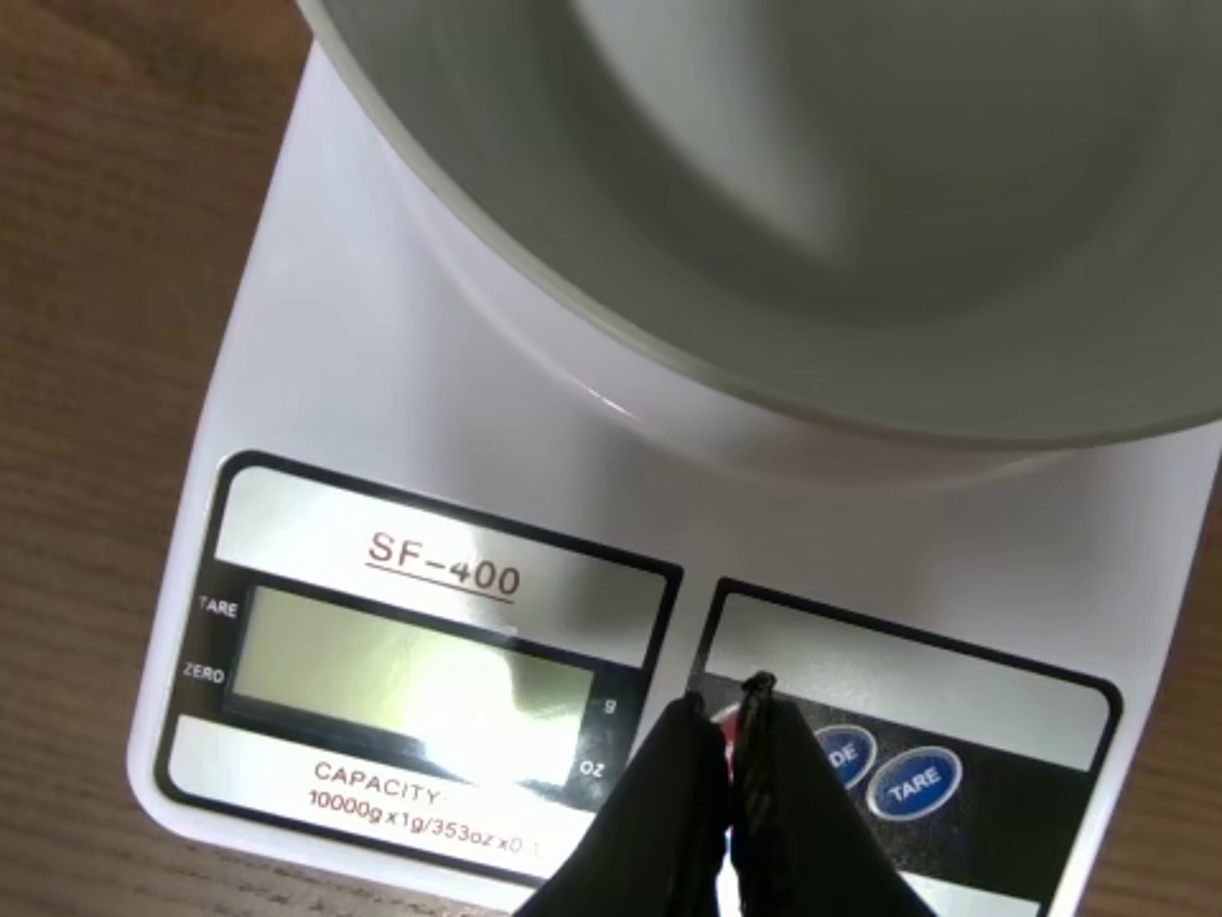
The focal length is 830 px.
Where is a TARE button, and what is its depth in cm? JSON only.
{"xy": [917, 778], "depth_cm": 13.1}
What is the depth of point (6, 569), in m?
0.134
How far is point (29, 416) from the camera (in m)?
0.135
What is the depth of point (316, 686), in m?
0.122
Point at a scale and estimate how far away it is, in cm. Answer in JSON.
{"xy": [515, 538], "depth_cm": 12.2}
